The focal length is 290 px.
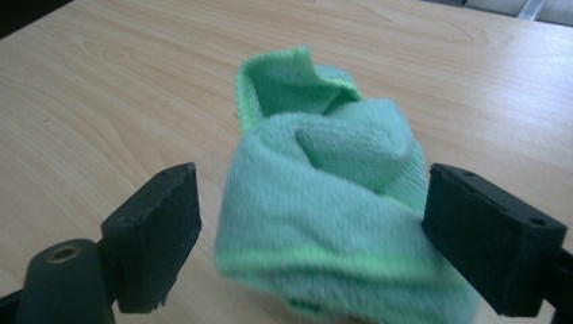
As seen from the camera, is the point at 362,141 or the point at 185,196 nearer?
the point at 185,196

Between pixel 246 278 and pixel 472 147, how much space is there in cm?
16.2

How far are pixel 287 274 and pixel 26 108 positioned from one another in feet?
0.947

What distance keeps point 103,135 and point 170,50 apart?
4.30 inches

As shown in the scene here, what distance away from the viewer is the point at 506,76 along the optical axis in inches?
8.51

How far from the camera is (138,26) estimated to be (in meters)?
0.318

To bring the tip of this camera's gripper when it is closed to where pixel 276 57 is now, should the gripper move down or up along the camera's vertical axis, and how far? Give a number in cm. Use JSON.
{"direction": "up", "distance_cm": 4.7}

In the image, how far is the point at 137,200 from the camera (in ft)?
0.235

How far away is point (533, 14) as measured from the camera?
261 mm

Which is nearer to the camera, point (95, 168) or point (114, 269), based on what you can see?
point (114, 269)

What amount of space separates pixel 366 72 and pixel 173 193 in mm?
200

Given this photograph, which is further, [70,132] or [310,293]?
[70,132]

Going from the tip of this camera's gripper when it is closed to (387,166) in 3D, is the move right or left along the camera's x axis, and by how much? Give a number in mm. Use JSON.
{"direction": "right", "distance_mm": 32}

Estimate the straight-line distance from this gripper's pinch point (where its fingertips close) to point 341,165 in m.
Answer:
0.014

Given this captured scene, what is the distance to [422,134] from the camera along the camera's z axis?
0.194 meters

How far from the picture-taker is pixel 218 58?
0.876 feet

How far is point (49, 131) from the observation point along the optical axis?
0.235 metres

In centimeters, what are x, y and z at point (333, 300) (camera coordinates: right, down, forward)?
(1.6, 4.7, 9.8)

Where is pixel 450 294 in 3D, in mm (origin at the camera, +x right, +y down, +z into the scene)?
(47, 38, 83)

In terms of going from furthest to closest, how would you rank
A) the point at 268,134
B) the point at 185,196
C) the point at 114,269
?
the point at 268,134
the point at 185,196
the point at 114,269

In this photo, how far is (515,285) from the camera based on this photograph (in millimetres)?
62

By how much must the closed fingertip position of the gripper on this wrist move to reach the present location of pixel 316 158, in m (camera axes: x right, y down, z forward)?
(0.003, -0.008, 0.000)

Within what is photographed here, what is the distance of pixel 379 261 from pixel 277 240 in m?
0.032

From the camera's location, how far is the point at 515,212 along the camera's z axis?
0.063 metres

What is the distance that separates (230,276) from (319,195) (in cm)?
4.2

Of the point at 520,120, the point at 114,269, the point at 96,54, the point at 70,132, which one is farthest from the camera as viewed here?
the point at 96,54

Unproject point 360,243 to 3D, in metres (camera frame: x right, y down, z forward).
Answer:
(0.023, 0.026, 0.093)
